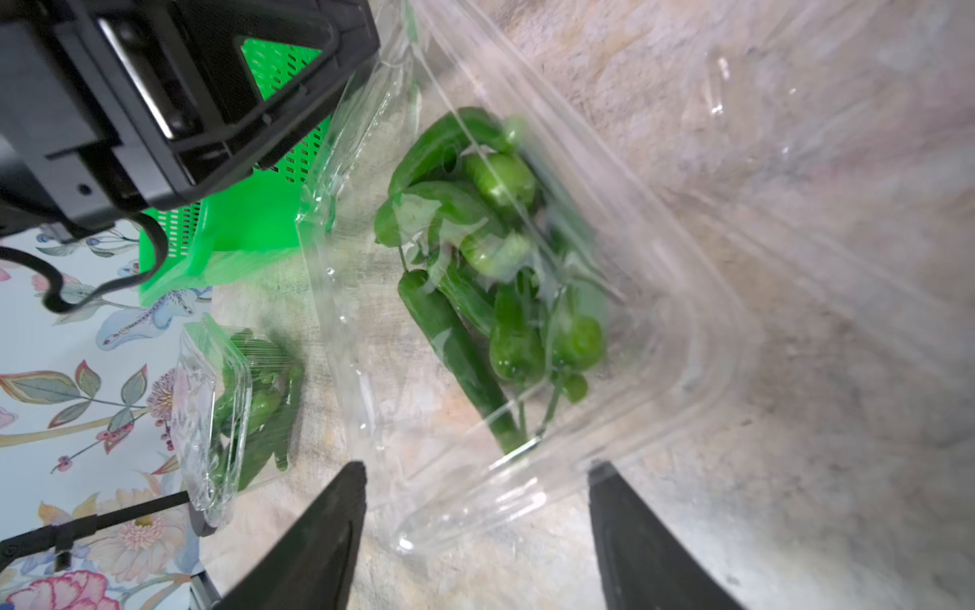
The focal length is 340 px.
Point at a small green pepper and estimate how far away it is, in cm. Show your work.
Position in the image: (442, 155)
Opposite edges: (433, 123), (451, 170)
Apparent span = √((451 − 433)² + (170 − 123)²) = 50 px
Actual span ≈ 2.2 cm
Distance from the camera = focal length × actual span / apparent span = 340 × 2.2 / 50 = 15.0 cm
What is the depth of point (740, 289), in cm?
11.3
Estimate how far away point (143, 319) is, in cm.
56.8
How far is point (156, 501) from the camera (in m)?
0.471
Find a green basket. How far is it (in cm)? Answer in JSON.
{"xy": [228, 234], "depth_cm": 25.7}
